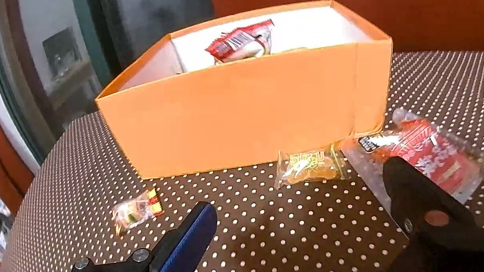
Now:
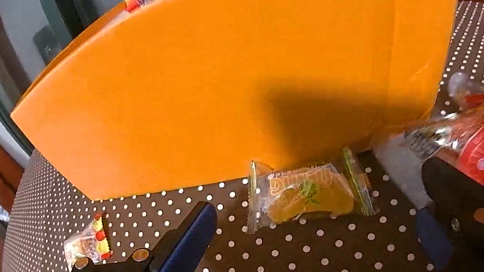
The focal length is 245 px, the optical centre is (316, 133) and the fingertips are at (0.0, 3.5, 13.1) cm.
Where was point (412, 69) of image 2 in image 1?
[370, 102]
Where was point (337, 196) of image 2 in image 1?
[327, 169]
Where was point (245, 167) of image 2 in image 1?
[272, 156]
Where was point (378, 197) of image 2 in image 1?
[350, 172]
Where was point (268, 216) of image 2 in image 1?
[286, 180]
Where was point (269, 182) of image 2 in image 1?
[286, 161]
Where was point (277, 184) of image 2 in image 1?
[291, 161]
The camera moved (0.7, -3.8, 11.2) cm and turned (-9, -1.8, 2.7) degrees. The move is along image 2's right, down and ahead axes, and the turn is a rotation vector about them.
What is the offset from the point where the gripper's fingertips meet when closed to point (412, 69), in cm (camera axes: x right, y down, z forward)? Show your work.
Same point in image 1: (370, 102)
Lens distortion: too large to triangulate
Estimated depth ≈ 11.8 cm
Right of the camera ≈ 5.1 cm
Down from the camera ≈ -3.3 cm
Offset = (right, down, depth) − fingertips = (5.1, -3.3, 11.8) − (0.0, 3.5, 13.1) = (5.1, -6.8, -1.3) cm
If I closed now, would that point be between the fingertips? no
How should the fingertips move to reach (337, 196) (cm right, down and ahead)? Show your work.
Same point in image 1: (327, 169)
Lens distortion: small
With the camera's turn undone = (327, 169) rotated by (9, 1.8, -2.7) degrees = (335, 130)
Disparity in y = 130 − 196 = -66 px
Pixels from centre = 130 − 133 = -3 px
Depth = (focal length × move down − pixels from centre × move ahead) / disparity = (245 × (-3.8) − (-3) × 11.2) / (-66) = (-931 − (-33.6)) / (-66) = -897.4 / (-66) = 13.6 cm
Right of the camera = (x − centre x) × depth / focal length = (337 − 316) × 13.6 / 245 = 1.2 cm
Down from the camera = (y − centre y) × depth / focal length = (196 − 133) × 13.6 / 245 = 3.5 cm
Offset = (right, down, depth) − fingertips = (1.2, 3.5, 13.6) − (0.0, 3.5, 13.1) = (1.2, 0.0, 0.5) cm
If I closed now, would that point be between the fingertips? yes
